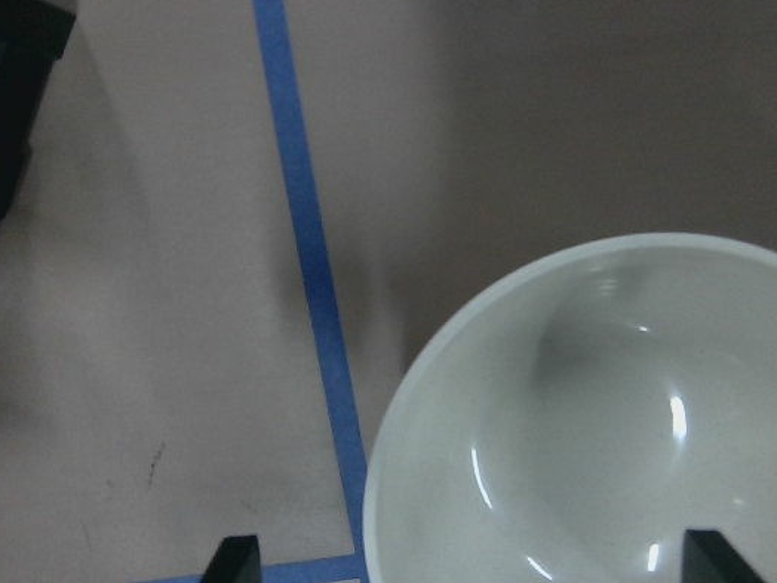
- To center the bowl at (641, 387) on the gripper's axis, what sideways and vertical motion is required, in cm? Format: JSON Use signs: + is right and down.
- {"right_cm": 6.7, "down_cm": -1.7}
- From where this photo was taken, how far away is the bowl at (641, 387), in cm? Format: JSON
- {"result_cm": 24.3}
